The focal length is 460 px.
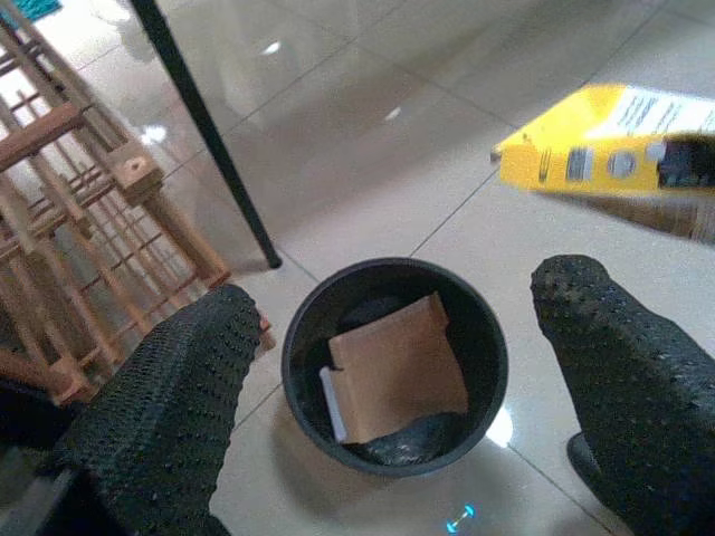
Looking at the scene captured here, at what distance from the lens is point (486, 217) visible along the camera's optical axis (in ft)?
2.605

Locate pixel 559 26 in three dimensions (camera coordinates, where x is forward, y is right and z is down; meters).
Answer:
(0.933, 0.412, -0.507)

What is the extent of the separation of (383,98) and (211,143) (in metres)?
0.444

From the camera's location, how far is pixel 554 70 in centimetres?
89.2

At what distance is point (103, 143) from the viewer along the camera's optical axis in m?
0.399

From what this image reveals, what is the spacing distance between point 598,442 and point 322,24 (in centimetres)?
110.5

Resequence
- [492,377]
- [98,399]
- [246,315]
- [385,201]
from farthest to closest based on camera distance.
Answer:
1. [385,201]
2. [492,377]
3. [246,315]
4. [98,399]

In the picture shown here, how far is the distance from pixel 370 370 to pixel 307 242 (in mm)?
298

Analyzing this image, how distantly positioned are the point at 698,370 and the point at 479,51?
1002 millimetres

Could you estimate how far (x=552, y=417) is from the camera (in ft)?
2.128

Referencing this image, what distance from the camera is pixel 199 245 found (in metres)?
0.544

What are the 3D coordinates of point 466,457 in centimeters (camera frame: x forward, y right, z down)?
(64.5, 15.0, 26.5)

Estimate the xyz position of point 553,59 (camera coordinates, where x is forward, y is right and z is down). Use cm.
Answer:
(90.3, 38.6, -42.3)

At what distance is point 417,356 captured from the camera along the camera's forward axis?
597 mm

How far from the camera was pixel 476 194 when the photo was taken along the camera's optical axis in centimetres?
81.2

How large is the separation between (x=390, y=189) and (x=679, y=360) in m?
0.786

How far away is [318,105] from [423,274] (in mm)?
496

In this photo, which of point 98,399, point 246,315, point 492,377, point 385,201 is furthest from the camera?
point 385,201

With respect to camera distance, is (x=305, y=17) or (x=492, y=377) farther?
(x=305, y=17)

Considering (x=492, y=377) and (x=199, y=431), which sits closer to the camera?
(x=199, y=431)

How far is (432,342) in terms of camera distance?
1.965 feet

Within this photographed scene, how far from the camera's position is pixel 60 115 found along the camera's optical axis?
403mm
